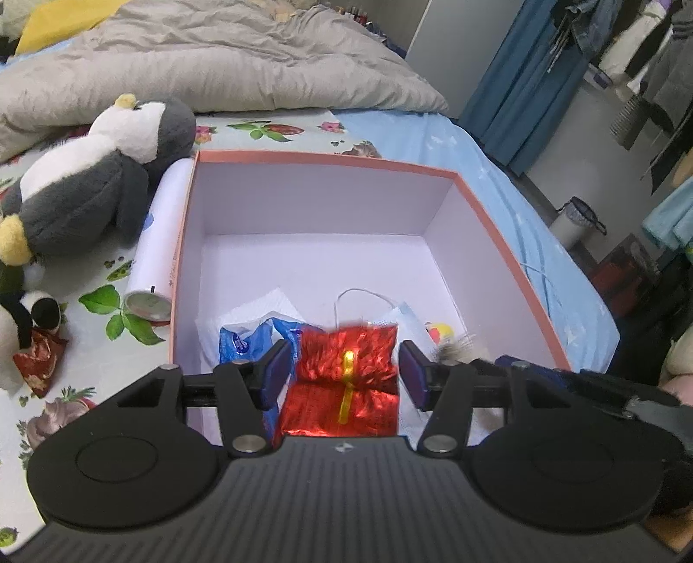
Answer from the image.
### Please give distance of the open pink box at (469, 245) from pixel (584, 253). Answer in inches. Say it as you would aloud.
seventy-seven inches

### Please give distance of the white tube at (160, 242) from the white tissue at (263, 307). Answer in inches. Say it as you would aloud.
five inches

### Please give distance of pixel (147, 401) from pixel (105, 270). Answer in inches. Say it as you would aloud.
twelve inches

### Please give distance of pixel (258, 388) from pixel (442, 19). Answer in inches. Say it as you would aloud.
eighty inches

